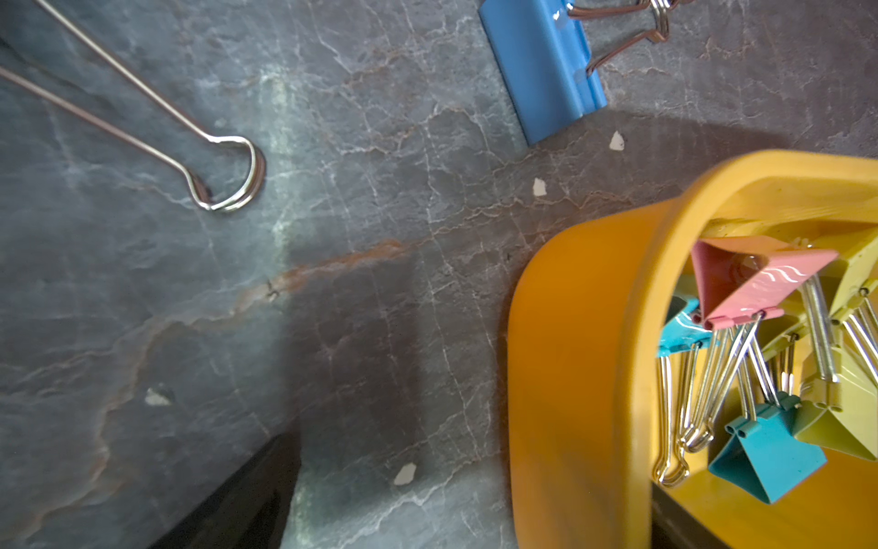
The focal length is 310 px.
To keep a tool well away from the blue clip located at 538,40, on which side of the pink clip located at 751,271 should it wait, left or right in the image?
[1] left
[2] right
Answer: 2
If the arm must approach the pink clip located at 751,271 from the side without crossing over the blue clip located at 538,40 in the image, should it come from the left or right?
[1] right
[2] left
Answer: 1
